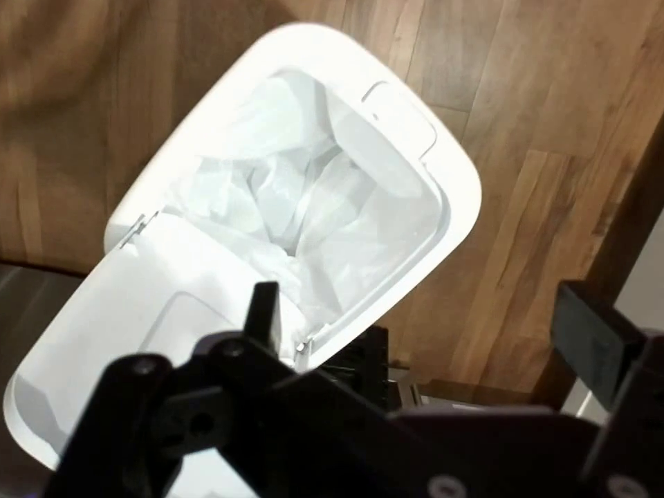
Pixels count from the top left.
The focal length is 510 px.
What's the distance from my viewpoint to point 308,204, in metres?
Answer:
Approximately 0.820 m
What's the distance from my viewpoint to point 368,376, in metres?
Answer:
Approximately 1.203 m
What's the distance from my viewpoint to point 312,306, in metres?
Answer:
Approximately 0.684 m
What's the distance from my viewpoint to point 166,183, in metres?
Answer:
Approximately 0.562 m
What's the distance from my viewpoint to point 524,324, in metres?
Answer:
Approximately 1.371 m
